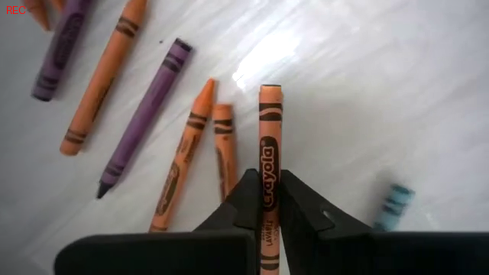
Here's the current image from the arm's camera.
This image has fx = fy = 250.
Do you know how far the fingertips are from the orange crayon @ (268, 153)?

Distance is 2.4 centimeters.

